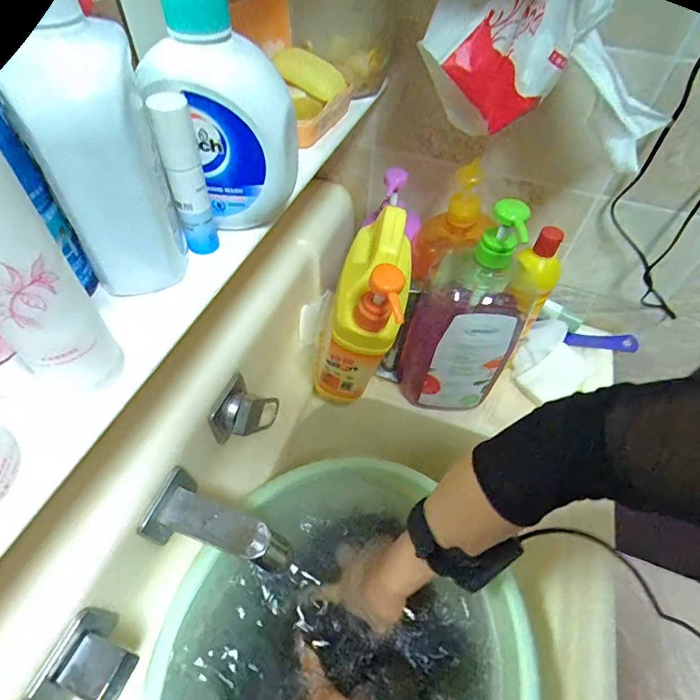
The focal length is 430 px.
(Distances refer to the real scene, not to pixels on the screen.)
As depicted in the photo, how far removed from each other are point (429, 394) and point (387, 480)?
0.123m

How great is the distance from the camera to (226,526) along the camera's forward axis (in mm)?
375

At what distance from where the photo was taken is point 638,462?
0.887ft

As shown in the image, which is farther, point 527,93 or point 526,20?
point 527,93

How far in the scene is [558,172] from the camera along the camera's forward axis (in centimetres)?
51.2

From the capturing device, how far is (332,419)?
0.595m

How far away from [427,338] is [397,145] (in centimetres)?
26.3

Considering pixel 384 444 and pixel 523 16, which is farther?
pixel 384 444

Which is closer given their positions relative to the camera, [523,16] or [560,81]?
[523,16]

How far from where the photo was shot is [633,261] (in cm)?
57.7

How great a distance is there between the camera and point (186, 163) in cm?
25.4

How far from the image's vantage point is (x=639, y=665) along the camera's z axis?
107.9 cm

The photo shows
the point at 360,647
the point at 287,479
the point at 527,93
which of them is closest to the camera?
the point at 527,93

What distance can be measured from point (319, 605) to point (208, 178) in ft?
1.367

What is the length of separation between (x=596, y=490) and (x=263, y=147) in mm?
314

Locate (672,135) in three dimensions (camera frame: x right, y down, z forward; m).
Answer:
(0.352, -0.234, 0.465)

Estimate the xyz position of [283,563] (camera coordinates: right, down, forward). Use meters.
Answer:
(-0.061, 0.195, 0.388)

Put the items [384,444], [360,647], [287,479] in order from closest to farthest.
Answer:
[360,647] → [287,479] → [384,444]

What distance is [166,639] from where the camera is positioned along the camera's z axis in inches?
15.52

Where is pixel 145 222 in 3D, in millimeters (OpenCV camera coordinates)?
(-116, -73, 243)

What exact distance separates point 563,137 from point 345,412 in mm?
414

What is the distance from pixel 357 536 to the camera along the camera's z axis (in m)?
0.484

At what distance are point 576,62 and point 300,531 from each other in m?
0.513
